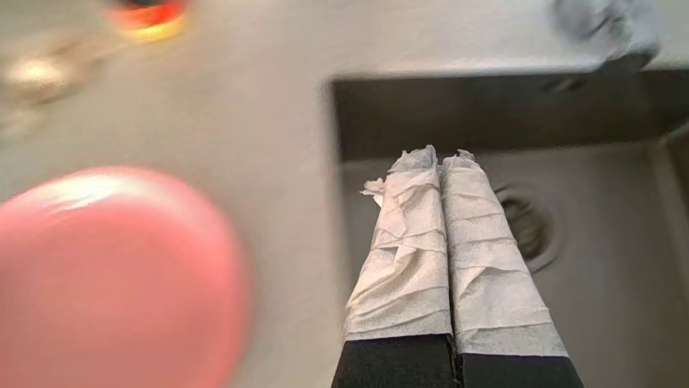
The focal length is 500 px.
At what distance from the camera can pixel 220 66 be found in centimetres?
46.7

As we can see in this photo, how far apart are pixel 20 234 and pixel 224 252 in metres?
0.147

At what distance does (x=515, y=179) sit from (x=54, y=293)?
0.549 m

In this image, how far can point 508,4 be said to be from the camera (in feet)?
1.680

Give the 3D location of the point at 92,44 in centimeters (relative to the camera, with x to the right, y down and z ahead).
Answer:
(-21.9, -13.1, 45.8)

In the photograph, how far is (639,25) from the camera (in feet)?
1.355

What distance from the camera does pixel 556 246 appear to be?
65.8 cm

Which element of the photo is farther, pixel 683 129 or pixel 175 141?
pixel 683 129

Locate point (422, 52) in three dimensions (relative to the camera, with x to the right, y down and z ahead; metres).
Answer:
(0.077, -0.139, 0.493)

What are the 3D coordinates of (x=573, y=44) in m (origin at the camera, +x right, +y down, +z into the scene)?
(0.239, -0.156, 0.506)

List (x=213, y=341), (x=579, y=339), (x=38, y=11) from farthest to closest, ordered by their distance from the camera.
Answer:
(x=579, y=339) → (x=38, y=11) → (x=213, y=341)

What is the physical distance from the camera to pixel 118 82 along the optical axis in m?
0.454

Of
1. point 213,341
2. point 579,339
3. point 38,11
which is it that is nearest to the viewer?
point 213,341

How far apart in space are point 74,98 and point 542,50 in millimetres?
441

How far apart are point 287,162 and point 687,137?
571mm

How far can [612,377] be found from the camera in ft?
1.991

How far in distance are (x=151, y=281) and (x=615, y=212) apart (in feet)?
1.955

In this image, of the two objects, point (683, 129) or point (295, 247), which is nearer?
point (295, 247)

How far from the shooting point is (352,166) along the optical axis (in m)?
0.682

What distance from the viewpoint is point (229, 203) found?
430 millimetres

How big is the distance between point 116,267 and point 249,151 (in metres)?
0.139

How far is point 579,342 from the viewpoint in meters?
0.622

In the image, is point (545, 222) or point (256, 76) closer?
point (256, 76)
